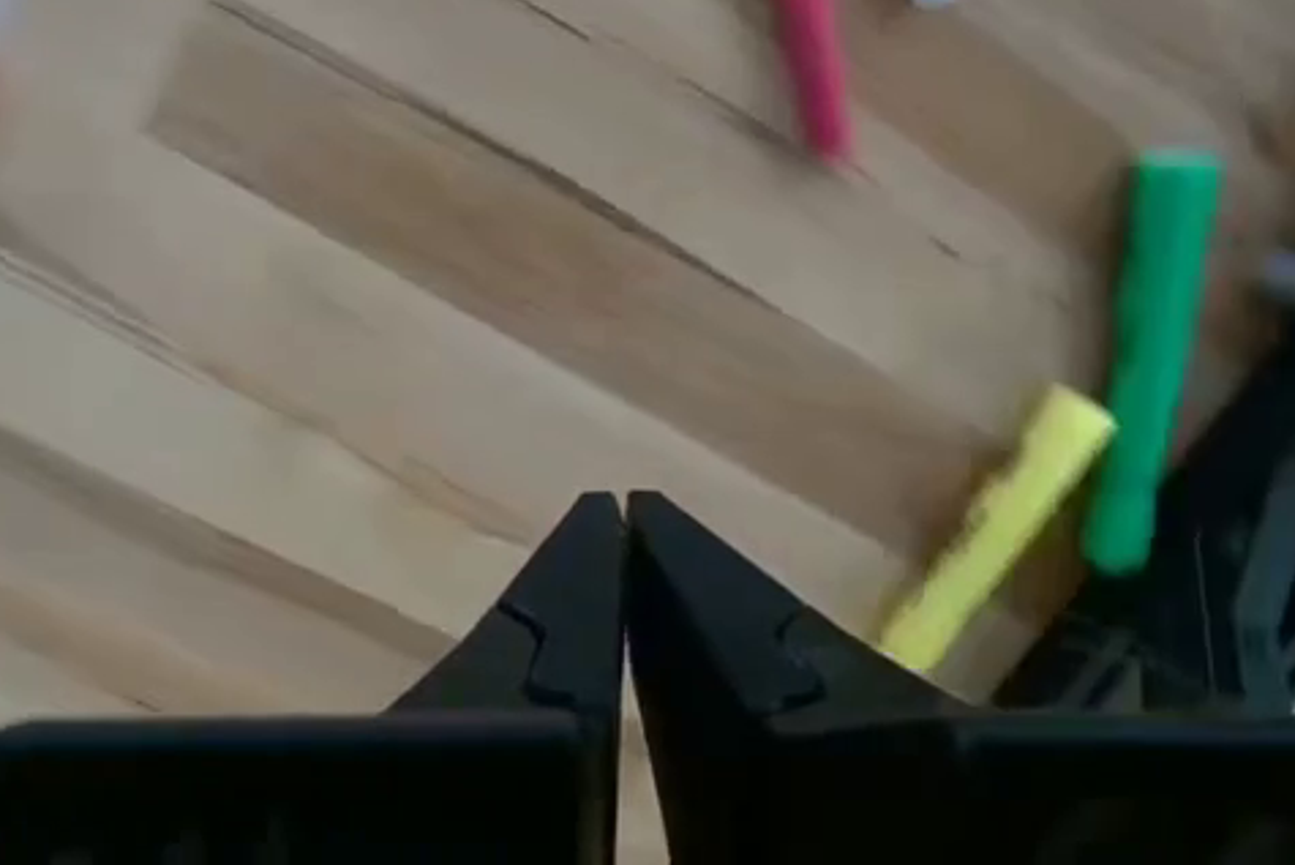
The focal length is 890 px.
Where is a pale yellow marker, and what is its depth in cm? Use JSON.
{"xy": [1070, 427], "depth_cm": 25.4}
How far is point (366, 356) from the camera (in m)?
0.239
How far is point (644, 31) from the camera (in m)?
0.223
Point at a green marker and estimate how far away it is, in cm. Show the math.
Location: (1173, 208)
Opposite edges: (1110, 574), (1182, 152)
Span in pixels = √((1182 − 1110)² + (574 − 152)²) = 428 px
Actual span ≈ 12.2 cm
Distance = focal length × actual span ÷ span in pixels = 890 × 12.2 ÷ 428 = 25.4 cm
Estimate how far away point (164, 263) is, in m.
0.227
